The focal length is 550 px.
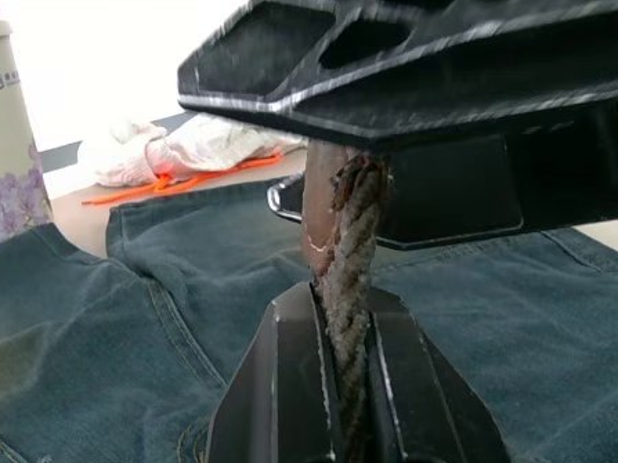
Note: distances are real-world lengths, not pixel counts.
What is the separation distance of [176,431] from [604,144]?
18.2cm

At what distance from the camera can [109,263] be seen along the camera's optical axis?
33.4 cm

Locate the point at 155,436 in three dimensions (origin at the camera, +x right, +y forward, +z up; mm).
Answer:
(-62, 214, -83)

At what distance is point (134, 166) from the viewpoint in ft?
1.767

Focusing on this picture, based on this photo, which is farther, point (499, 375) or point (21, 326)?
point (21, 326)

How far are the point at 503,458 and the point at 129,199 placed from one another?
1.608 feet

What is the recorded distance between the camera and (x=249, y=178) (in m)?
0.543

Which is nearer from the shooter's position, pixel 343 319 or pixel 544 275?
pixel 343 319

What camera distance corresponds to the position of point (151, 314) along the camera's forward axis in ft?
0.956

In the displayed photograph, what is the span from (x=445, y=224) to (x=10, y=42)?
38.3 centimetres

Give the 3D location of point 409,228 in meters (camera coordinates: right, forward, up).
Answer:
(0.023, 0.128, 0.000)

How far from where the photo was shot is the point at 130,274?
315 millimetres

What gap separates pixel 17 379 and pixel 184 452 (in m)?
0.107

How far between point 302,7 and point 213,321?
9.06 inches

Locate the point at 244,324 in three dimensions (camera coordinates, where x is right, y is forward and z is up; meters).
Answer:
(-0.034, 0.281, -0.048)

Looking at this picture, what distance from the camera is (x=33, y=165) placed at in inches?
16.12

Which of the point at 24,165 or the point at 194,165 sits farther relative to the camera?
the point at 194,165

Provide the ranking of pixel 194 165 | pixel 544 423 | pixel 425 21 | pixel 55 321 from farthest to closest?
pixel 194 165 > pixel 55 321 > pixel 544 423 > pixel 425 21

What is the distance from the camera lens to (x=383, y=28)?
0.066m

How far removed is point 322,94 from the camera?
0.069 m

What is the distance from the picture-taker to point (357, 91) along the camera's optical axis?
0.221 feet

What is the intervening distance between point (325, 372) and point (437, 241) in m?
0.069

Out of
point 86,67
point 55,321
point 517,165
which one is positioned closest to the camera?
point 517,165
